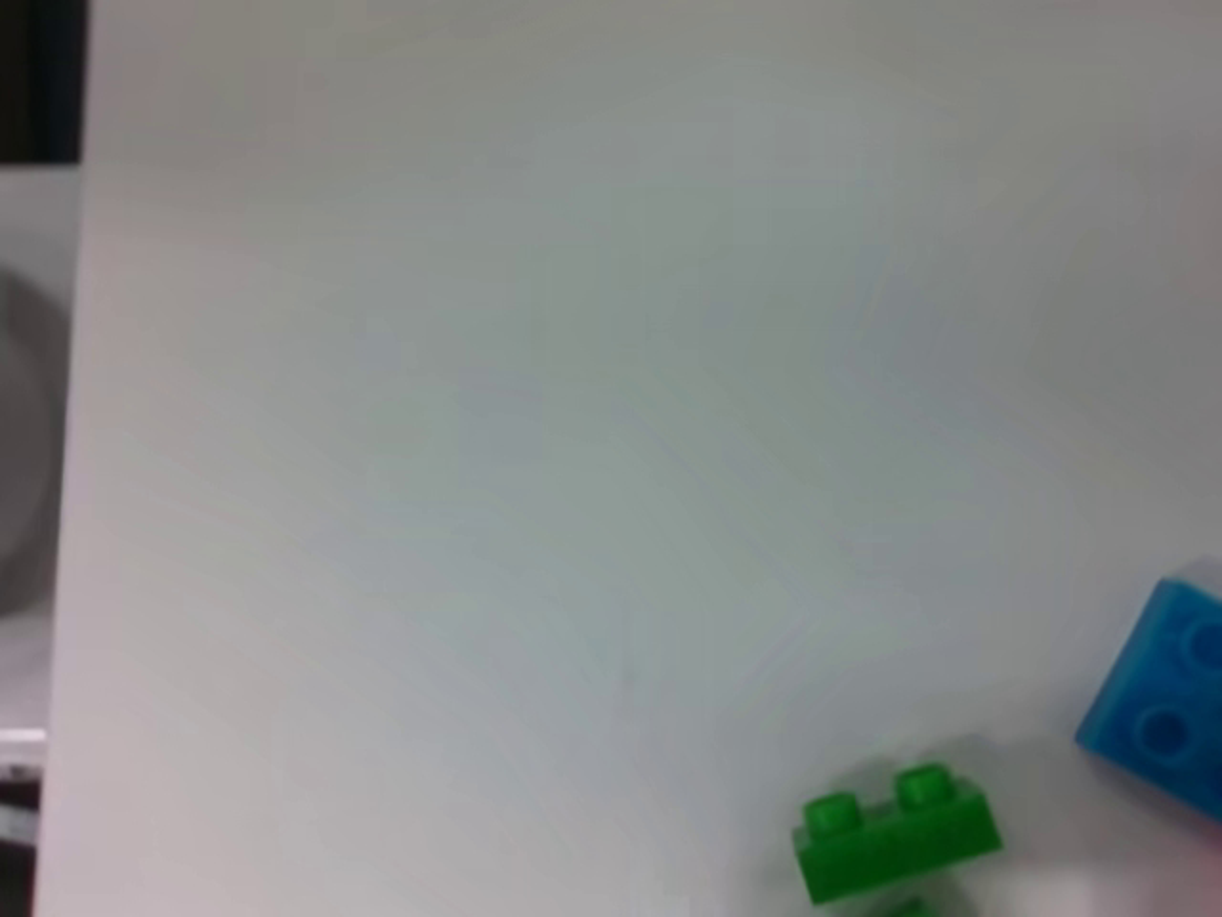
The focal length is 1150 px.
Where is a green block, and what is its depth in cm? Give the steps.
Pixel: (898, 831)
Opposite edges: (797, 861), (985, 798)
Size in pixels = √((985 − 797)² + (861 − 798)²) = 198 px
Physical size ≈ 3.0 cm
Distance = focal length × physical size ÷ size in pixels = 1150 × 3.0 ÷ 198 = 17.4 cm
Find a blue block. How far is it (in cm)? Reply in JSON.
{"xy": [1163, 698], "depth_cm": 18.1}
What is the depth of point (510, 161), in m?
0.21
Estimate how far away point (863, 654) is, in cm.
19.5
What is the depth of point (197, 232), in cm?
21.3
